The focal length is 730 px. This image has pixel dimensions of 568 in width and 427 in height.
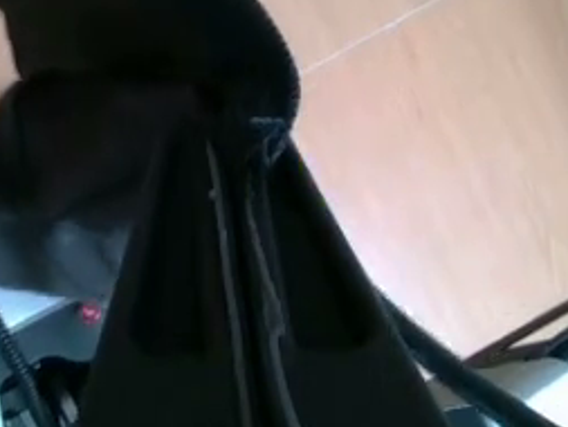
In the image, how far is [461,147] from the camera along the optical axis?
5.001 ft

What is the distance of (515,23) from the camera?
5.162ft

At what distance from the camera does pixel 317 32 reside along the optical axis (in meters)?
1.386

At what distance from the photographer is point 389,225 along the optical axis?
1.460 meters

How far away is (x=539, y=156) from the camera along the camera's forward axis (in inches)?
63.21

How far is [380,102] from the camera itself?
4.743 ft

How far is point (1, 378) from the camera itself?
3.077 feet
